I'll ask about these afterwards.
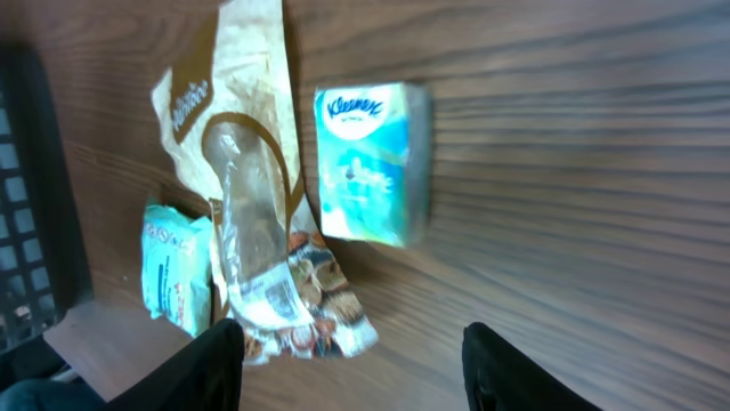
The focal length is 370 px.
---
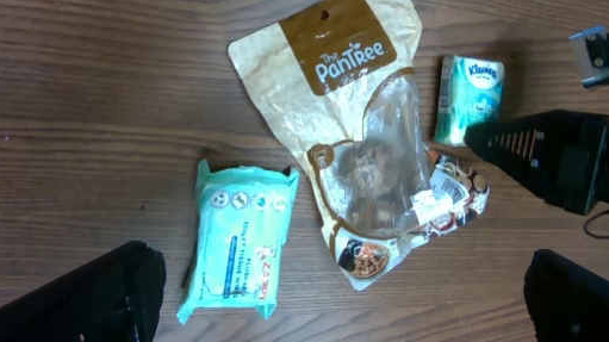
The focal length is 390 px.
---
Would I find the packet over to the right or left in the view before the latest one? Left
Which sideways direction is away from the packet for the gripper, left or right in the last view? Left
